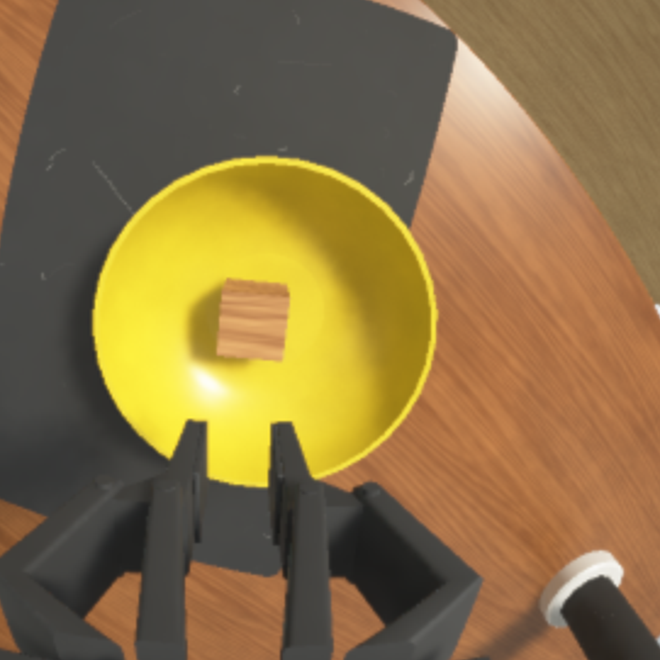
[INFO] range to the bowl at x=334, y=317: 30 centimeters.
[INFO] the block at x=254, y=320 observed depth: 26 centimeters.
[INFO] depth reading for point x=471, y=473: 36 centimeters.
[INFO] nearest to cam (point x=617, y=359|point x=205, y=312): Point x=205, y=312.
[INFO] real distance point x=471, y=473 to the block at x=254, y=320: 21 centimeters.
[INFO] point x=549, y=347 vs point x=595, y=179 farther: Point x=595, y=179.
